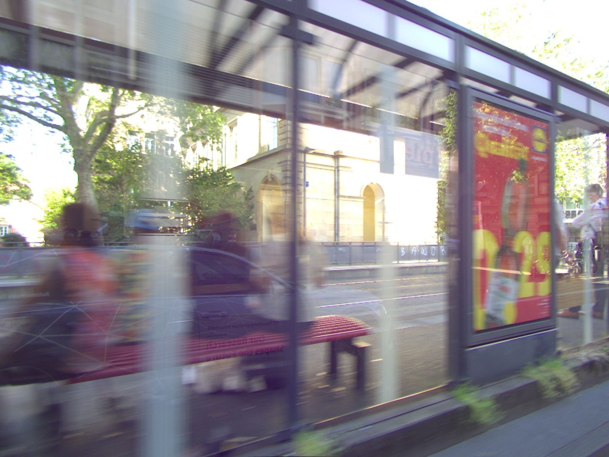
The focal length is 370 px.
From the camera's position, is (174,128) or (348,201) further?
(348,201)

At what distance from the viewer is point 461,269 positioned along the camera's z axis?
110 inches

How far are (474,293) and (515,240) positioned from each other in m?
0.70

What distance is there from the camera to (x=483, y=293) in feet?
9.59

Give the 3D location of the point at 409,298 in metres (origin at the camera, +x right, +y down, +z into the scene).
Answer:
(2.32, 1.50, 8.40)

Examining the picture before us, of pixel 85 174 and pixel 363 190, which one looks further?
pixel 363 190

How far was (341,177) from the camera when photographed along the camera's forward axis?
22884 mm

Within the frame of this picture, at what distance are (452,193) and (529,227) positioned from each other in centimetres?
108

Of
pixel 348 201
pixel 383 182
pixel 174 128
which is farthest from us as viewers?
pixel 348 201

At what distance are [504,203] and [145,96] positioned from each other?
9.14ft

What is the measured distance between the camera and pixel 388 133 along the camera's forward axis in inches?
96.4

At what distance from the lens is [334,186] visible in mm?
22639

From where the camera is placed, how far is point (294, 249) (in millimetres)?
2030

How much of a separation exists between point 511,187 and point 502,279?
737 mm

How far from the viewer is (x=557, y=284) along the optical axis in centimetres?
400

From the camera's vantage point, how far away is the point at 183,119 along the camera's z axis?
1.74 meters

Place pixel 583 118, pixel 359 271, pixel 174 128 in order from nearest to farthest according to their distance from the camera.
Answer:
pixel 174 128
pixel 583 118
pixel 359 271

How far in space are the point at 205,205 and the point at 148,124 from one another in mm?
556

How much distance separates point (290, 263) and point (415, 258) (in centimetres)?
1723

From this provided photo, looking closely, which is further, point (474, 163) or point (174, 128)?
point (474, 163)

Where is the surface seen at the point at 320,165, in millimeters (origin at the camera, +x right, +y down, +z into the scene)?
(937, -3587, 22442)

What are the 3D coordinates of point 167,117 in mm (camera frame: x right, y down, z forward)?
(-619, -483, 1680)

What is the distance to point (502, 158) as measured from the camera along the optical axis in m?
3.09
